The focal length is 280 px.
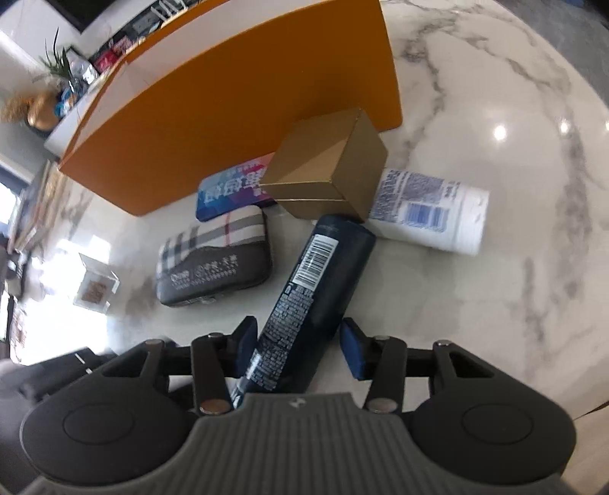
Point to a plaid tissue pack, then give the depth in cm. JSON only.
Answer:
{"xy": [212, 262], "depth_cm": 19.4}

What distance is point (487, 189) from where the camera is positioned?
0.525 ft

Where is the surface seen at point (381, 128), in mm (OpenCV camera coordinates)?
(63, -100, 200)

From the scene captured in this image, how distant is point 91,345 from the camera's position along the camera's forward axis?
0.256 m

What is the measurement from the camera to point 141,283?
0.249 m

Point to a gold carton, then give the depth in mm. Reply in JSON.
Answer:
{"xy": [327, 171], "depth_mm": 141}

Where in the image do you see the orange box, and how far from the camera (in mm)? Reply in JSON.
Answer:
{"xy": [228, 95], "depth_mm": 160}

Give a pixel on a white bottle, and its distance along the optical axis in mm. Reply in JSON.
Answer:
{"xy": [430, 213], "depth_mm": 145}

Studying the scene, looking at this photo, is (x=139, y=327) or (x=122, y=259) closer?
(x=139, y=327)

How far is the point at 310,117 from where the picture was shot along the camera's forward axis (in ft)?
0.577

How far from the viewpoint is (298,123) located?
0.592 feet

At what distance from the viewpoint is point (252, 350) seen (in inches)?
5.07

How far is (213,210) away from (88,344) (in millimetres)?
233

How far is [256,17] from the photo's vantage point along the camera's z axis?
0.254m

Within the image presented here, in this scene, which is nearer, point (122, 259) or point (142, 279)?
point (142, 279)

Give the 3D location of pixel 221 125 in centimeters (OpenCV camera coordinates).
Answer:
(-5.6, -9.4, 18.4)

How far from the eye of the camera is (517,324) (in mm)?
128

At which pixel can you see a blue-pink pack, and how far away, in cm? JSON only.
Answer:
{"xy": [228, 190], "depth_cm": 22.1}

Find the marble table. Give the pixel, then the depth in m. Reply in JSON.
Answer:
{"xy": [475, 267], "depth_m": 0.149}

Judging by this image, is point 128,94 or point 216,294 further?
point 128,94

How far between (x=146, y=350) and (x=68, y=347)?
13.60 inches

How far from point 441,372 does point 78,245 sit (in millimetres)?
463

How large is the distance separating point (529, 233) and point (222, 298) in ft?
0.729
